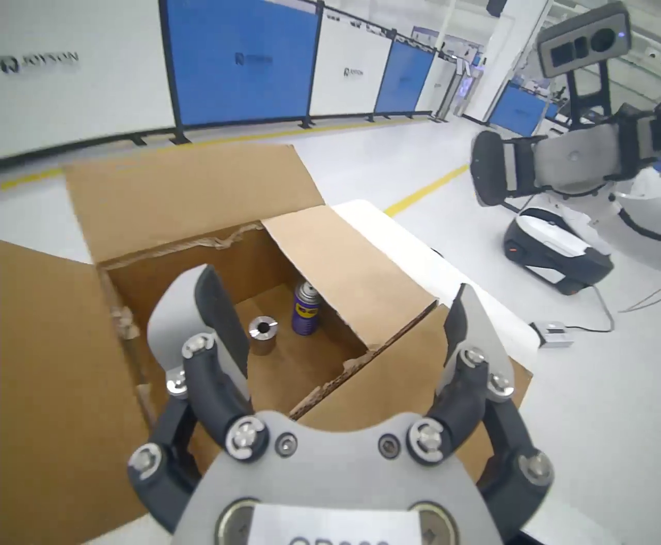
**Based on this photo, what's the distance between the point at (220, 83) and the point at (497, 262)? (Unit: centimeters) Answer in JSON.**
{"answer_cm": 255.6}

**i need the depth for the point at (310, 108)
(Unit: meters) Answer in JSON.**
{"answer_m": 2.631}

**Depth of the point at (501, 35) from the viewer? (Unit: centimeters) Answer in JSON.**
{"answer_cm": 357.0}

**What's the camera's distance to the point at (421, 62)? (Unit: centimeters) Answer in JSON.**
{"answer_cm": 325.3}

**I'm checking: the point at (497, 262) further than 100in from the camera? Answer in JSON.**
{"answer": false}

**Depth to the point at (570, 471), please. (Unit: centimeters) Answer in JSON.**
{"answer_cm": 84.2}

